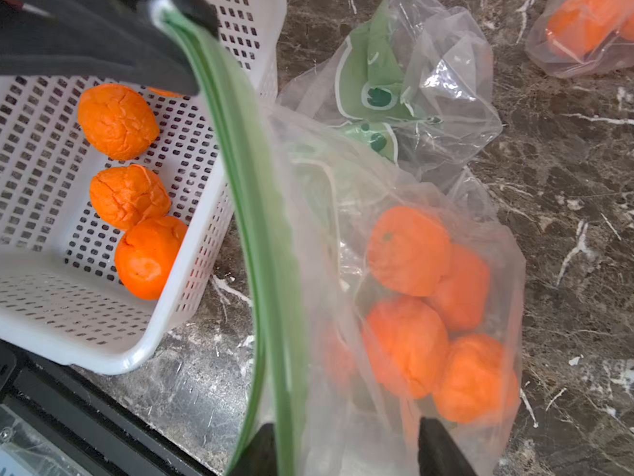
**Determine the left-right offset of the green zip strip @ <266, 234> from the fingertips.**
left by 20 mm

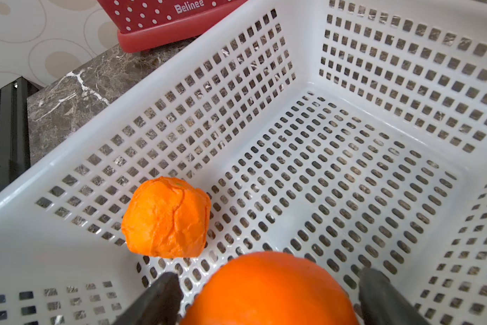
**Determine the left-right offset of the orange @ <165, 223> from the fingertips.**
left by 76 mm

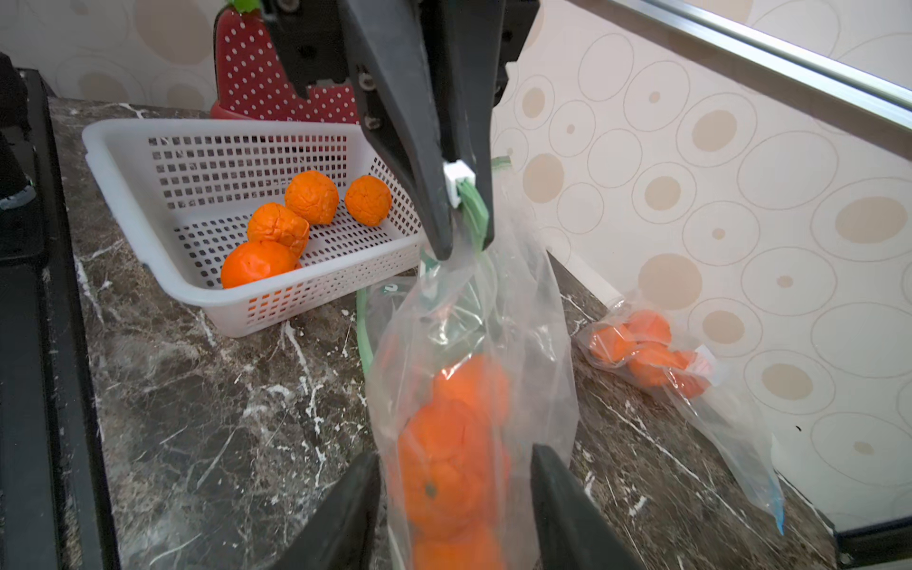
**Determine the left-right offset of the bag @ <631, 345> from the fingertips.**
right by 254 mm

